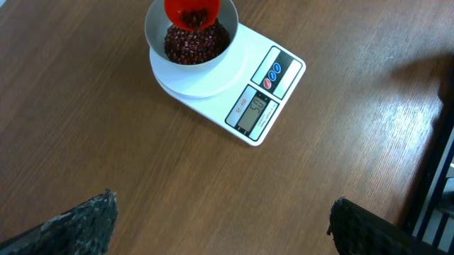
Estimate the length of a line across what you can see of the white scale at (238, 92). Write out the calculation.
Actual span: about 15.2 cm
Opposite edges: (196, 111), (247, 28)
Span in pixels = sqrt((247 - 196)^2 + (111 - 28)^2) = 97 px
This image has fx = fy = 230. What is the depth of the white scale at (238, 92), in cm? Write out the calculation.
Distance from the camera = focal length * actual span / span in pixels = 230 * 15.2 / 97 = 36.0 cm
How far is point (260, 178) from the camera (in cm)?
33.6
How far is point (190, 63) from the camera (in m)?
0.320
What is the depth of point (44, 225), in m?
0.066
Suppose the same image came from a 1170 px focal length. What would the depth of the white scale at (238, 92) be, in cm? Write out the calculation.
Distance from the camera = focal length * actual span / span in pixels = 1170 * 15.2 / 97 = 183.3 cm
